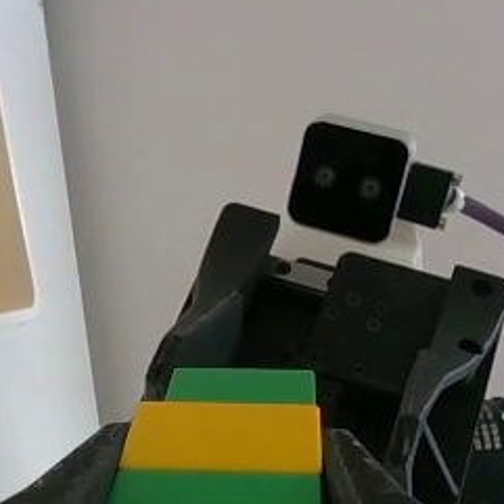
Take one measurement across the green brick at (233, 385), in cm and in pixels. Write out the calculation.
True span ≈ 2.8 cm
Edges: (170, 385), (314, 385)
Span in pixels = 314 − 170 = 144 px
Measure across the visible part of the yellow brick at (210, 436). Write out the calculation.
True span ≈ 3.1 cm
Edges: (129, 435), (319, 439)
Span in pixels = √((319 − 129)² + (439 − 435)²) = 190 px
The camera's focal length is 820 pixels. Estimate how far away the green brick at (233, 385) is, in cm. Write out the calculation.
Depth = focal length × true span / span in pixels = 820 × 2.8 / 144 = 15.9 cm
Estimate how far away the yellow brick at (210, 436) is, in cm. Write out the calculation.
Depth = focal length × true span / span in pixels = 820 × 3.1 / 190 = 13.4 cm
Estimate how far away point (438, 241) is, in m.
0.867
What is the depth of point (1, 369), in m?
0.596
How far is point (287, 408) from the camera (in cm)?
14.4
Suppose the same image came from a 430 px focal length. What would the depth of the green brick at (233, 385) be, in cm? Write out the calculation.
Depth = focal length × true span / span in pixels = 430 × 2.8 / 144 = 8.4 cm
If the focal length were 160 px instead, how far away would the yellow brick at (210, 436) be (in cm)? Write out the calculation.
Depth = focal length × true span / span in pixels = 160 × 3.1 / 190 = 2.6 cm
